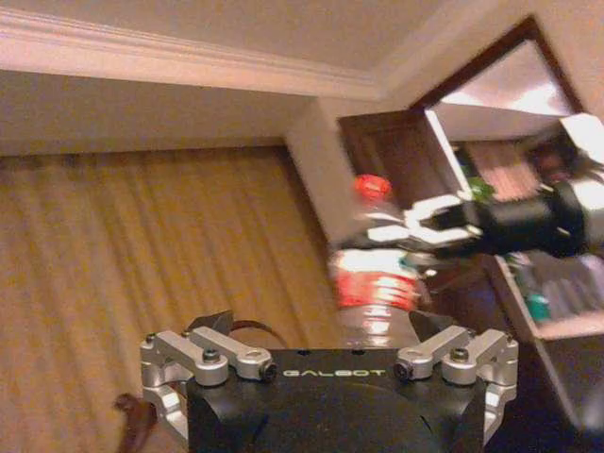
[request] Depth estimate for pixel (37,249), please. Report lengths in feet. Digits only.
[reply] 6.3
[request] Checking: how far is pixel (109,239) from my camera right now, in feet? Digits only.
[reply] 7.1
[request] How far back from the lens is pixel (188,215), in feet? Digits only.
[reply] 8.3
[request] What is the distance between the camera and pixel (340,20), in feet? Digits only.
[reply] 7.1
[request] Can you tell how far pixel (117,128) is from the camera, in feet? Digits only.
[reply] 6.8
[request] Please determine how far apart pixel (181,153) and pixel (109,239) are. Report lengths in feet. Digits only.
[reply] 2.8
